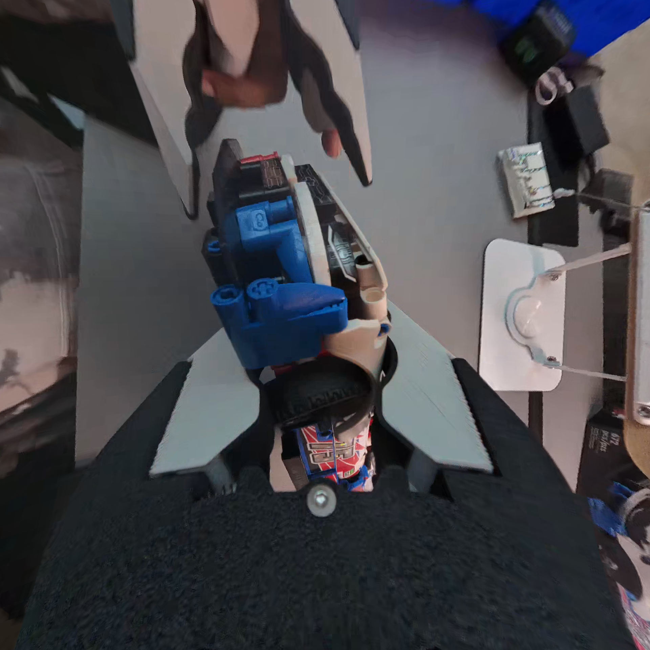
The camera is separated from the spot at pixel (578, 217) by 465 millimeters.
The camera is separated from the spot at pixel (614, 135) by 518 millimeters.
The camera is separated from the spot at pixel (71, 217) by 265 millimeters.
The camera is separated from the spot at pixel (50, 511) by 234 millimeters.
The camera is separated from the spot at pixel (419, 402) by 76 millimeters.
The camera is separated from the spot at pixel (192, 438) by 67 millimeters.
